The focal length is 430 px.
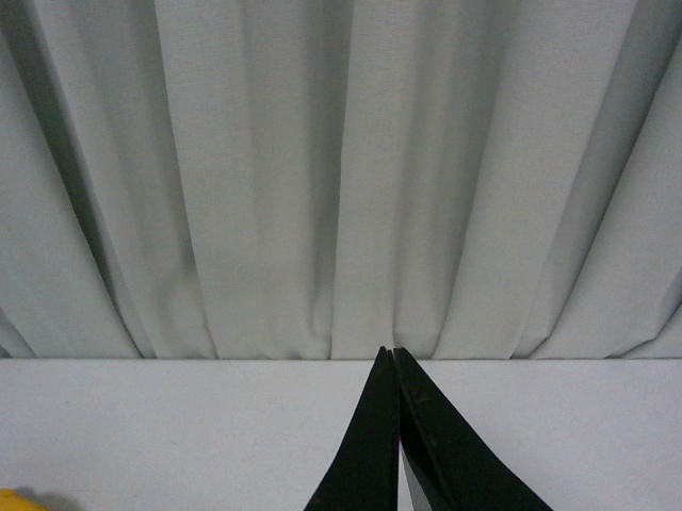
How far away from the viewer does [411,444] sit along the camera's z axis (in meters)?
0.072

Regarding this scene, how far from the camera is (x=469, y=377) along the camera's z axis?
0.506 meters

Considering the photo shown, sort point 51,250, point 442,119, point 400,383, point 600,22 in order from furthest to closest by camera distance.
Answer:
point 51,250, point 442,119, point 600,22, point 400,383

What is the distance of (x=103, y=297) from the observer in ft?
1.519

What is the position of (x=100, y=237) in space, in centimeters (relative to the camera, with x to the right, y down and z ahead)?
(-24.7, -2.3, 43.2)

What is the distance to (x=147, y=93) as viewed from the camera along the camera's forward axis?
0.331 meters

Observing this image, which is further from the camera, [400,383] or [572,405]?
[572,405]

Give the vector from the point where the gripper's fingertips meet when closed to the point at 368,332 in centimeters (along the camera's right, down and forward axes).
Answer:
(2.2, 5.8, 37.5)

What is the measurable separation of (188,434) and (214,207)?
0.252 metres

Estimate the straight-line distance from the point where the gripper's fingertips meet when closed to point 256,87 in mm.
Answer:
270

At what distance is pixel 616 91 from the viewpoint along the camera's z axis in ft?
1.049

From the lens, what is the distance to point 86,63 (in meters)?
0.312

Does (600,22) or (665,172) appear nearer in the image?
(600,22)

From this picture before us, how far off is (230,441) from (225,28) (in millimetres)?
383

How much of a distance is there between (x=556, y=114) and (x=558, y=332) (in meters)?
0.270

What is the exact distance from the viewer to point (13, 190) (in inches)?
14.66

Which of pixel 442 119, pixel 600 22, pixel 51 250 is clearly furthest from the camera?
pixel 51 250

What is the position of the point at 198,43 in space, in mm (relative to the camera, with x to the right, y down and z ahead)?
(-98, -149, 288)

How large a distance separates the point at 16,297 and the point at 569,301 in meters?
0.598

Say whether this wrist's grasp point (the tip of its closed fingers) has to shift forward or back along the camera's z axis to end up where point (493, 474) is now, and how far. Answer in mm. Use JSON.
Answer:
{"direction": "back", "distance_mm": 38}

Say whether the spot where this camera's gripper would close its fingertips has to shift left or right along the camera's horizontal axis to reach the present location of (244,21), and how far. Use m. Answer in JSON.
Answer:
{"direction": "left", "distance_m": 0.074}

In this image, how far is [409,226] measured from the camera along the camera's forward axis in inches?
15.50

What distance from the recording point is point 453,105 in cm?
33.1

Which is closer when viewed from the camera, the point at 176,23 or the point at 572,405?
the point at 176,23

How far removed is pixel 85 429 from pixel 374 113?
44.3 cm

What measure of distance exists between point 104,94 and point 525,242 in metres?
0.370

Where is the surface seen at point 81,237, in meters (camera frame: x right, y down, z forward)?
(-0.255, -0.022, 0.414)
